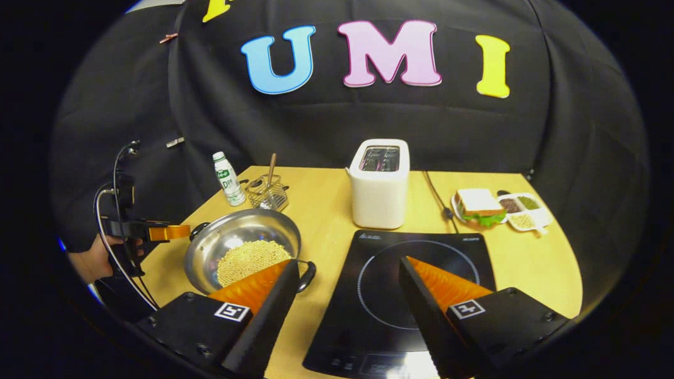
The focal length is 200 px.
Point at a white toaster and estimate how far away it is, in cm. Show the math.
Location: (379, 167)
Opposite edges: (351, 184), (407, 184)
Size in the image = 407 - 351 = 56 px
True size ~ 11.7 cm
Distance from the camera = focal length * true size / size in the image = 200 * 11.7 / 56 = 41.8 cm
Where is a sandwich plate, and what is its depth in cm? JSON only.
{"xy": [458, 216], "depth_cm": 46.0}
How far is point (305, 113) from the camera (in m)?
0.808
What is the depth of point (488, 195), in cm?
45.3
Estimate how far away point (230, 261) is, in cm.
36.5
